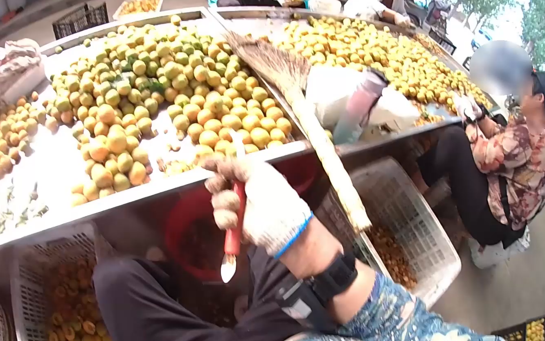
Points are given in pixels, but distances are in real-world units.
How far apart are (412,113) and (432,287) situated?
0.602 m

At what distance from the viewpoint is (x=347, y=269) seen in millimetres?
254

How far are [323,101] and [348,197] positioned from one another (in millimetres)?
320

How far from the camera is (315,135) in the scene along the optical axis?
596 mm

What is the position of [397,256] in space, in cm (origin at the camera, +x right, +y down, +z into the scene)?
(53.1, 34.9, 93.2)

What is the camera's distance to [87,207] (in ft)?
1.415

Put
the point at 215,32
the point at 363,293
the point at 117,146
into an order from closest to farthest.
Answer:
the point at 363,293 < the point at 117,146 < the point at 215,32

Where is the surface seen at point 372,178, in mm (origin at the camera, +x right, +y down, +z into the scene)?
(393, 29, 943)

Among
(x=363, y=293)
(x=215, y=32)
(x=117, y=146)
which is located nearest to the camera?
(x=363, y=293)

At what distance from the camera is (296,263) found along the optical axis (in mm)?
267

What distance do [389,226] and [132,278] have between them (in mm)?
998

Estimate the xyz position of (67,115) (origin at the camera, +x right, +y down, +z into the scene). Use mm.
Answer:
(-607, -177, 562)

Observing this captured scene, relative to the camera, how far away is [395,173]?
89.9cm

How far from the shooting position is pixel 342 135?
66.7 cm

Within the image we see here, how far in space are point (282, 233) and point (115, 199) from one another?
38.6cm

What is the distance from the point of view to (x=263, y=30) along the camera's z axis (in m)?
1.071

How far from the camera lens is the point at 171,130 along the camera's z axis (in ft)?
2.017

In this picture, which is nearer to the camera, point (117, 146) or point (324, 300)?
point (324, 300)

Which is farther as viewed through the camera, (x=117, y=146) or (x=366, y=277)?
(x=117, y=146)

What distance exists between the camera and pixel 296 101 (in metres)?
0.665

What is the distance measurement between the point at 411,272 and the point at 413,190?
368 mm

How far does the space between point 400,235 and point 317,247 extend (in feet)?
2.836
